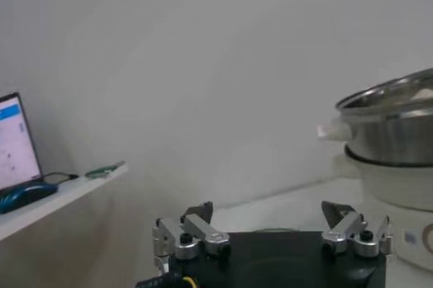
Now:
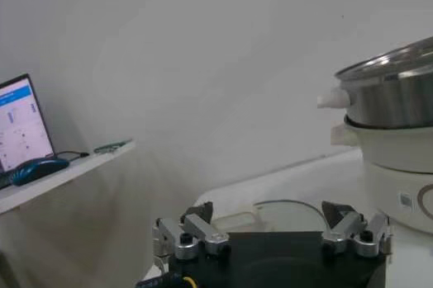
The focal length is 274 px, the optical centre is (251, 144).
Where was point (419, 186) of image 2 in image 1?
[424, 224]
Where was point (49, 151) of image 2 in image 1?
[36, 172]
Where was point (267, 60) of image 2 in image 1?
[264, 85]
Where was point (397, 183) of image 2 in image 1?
[401, 219]
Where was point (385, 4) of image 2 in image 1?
[379, 34]
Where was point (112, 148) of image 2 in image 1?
[104, 172]
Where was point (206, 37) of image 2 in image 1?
[204, 61]
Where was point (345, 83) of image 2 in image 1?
[347, 117]
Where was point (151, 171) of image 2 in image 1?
[143, 193]
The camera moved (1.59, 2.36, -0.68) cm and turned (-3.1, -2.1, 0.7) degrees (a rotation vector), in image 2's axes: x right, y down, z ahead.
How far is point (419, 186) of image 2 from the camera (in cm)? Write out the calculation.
In image 1: (424, 224)
Lens distortion: small
Corrected for the turn = (424, 224) rotated by (3.1, 2.1, -0.7) degrees = (437, 208)
Shift in y = 208 - 186 = 22 px
Pixels from centre = 208 - 144 = 64 px
Depth = (focal length · move down - pixels from centre · move ahead) / shift = (274 · 2.36 - 64 · (-0.68)) / 22 = (646.64 - (-43.52)) / 22 = 690.16 / 22 = 31.4 cm
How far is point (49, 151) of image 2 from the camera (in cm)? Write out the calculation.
In image 1: (36, 172)
Lens distortion: small
Corrected for the turn = (36, 172) rotated by (3.1, 2.1, -0.7) degrees = (53, 159)
Shift in y = 159 - 151 = 8 px, too small to triangulate
Estimated depth ≈ 75.9 cm
